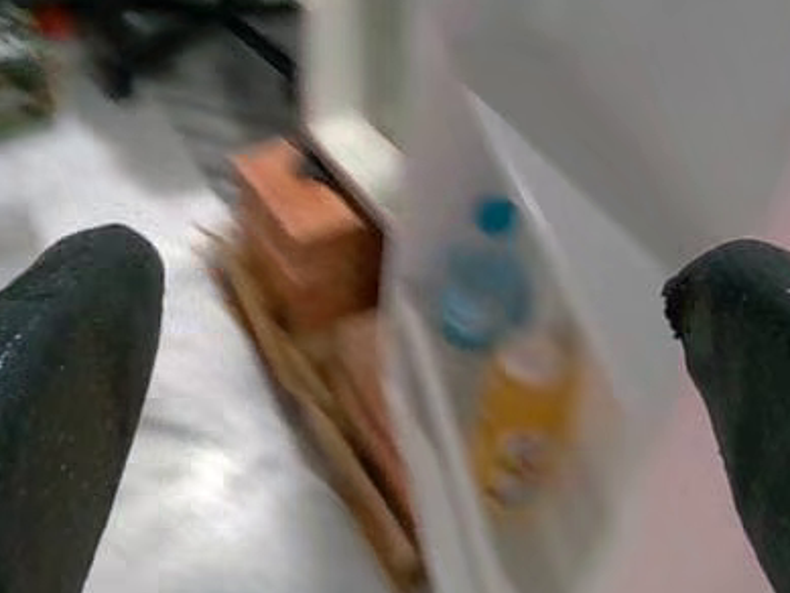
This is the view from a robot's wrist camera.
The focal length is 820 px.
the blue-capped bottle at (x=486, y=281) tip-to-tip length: 106 mm
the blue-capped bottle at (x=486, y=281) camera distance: 561 mm
